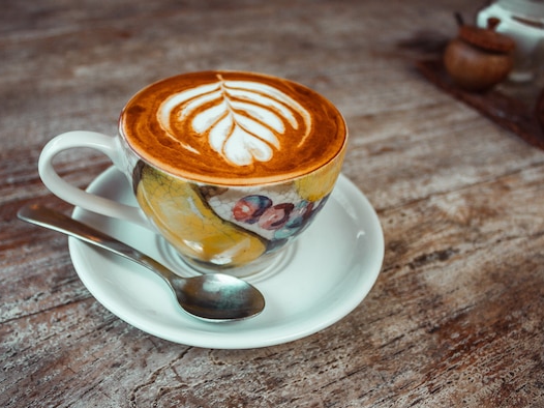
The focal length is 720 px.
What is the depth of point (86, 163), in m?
0.454
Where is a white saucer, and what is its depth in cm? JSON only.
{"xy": [286, 289], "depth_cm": 35.5}
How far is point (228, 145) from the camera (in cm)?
33.3
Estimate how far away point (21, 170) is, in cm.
44.3
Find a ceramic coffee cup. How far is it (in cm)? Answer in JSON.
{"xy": [218, 166], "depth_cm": 32.0}
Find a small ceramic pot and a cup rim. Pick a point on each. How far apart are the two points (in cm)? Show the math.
Small ceramic pot: pixel (479, 57), depth ≈ 54.6 cm
Cup rim: pixel (236, 181), depth ≈ 31.2 cm
Gap across the image ≈ 21.1 cm
Depth gap = 54.6 - 31.2 = 23.4 cm
Straight-line distance = sqrt(gap across the image^2 + depth gap^2) = sqrt(21.1^2 + 23.4^2) = 31.5 cm
